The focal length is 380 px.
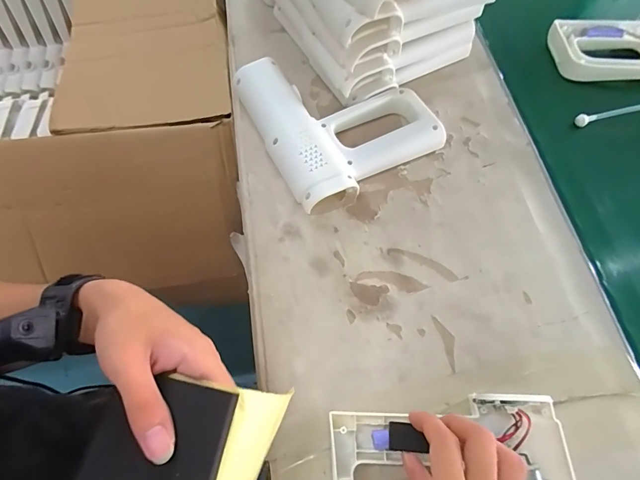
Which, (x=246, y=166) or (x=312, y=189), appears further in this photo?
(x=246, y=166)

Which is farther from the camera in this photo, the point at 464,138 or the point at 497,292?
the point at 464,138

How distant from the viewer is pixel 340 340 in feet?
1.174

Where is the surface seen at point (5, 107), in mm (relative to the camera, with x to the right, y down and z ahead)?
(-408, -172, 489)

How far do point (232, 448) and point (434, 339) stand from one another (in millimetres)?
210

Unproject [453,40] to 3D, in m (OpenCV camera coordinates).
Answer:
(0.159, -0.238, 0.451)

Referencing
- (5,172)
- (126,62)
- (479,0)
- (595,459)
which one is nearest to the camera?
(595,459)

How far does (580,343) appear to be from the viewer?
352 millimetres

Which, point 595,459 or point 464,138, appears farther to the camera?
point 464,138

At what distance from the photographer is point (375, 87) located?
0.450 m

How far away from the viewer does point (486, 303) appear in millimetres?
368

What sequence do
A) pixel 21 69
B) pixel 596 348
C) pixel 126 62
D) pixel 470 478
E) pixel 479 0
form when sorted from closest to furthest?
pixel 470 478 → pixel 596 348 → pixel 479 0 → pixel 126 62 → pixel 21 69

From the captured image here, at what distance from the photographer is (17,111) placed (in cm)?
49.4

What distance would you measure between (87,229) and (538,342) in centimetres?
54.7

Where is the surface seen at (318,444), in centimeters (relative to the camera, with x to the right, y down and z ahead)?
(-0.1, 17.5, 32.3)

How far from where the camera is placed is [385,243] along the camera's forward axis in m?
0.398

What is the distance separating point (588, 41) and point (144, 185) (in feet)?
2.006

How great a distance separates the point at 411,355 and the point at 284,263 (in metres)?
0.152

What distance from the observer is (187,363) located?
250mm

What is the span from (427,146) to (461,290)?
166 mm

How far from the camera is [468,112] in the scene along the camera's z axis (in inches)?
18.05

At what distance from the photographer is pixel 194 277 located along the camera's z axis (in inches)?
21.69

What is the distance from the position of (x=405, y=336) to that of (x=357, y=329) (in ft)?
0.151
